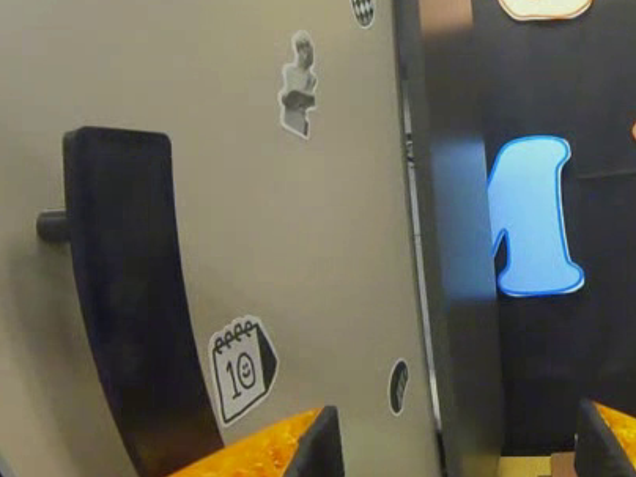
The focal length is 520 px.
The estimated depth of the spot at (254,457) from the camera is 4.6 in.
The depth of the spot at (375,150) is 12.3 in.
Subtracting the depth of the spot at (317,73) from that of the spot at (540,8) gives 17.5 in.
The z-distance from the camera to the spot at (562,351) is 29.3 in.
